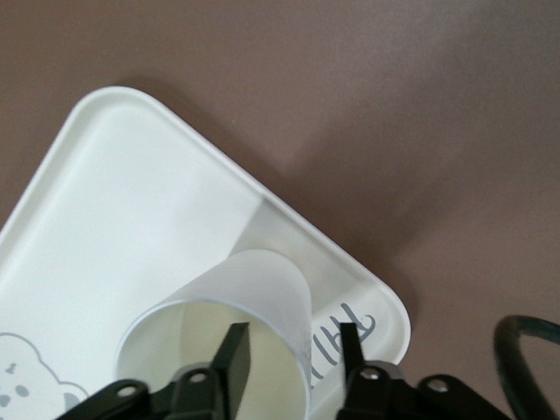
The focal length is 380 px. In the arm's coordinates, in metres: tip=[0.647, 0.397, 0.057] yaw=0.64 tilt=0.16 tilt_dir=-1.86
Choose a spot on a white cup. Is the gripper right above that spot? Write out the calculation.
White cup: at (255, 288)
Where the gripper would land: (304, 306)
Error right in the picture: about -0.015 m
Error up in the picture: about 0.025 m
Picture right, in the arm's axes = (cos(yaw), sin(yaw)) = (cos(0.64), sin(0.64)) = (0.802, 0.597)
Picture up, in the arm's axes = (-sin(yaw), cos(yaw)) = (-0.597, 0.802)
Move = error right * picture right + error up * picture up = -0.015 * (0.802, 0.597) + 0.025 * (-0.597, 0.802) = (-0.027, 0.011) m
Goal = tip + move = (0.647, 0.397) + (-0.027, 0.011) = (0.620, 0.408) m
Distance to move = sqrt((-0.027)^2 + 0.011^2) = 0.029 m
Lined up (within 0.02 m)? 0.029 >= 0.02, so no
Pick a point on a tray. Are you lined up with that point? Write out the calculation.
Tray: at (132, 206)
Where the gripper would land: (304, 306)
Error right in the picture: about -0.102 m
Error up in the picture: about 0.047 m
Picture right, in the arm's axes = (cos(yaw), sin(yaw)) = (cos(0.64), sin(0.64)) = (0.802, 0.597)
Picture up, in the arm's axes = (-sin(yaw), cos(yaw)) = (-0.597, 0.802)
Move = error right * picture right + error up * picture up = -0.102 * (0.802, 0.597) + 0.047 * (-0.597, 0.802) = (-0.110, -0.023) m
Goal = tip + move = (0.647, 0.397) + (-0.110, -0.023) = (0.537, 0.374) m
Distance to move = sqrt((-0.110)^2 + (-0.023)^2) = 0.112 m
Lined up (within 0.02 m)? 0.112 >= 0.02, so no
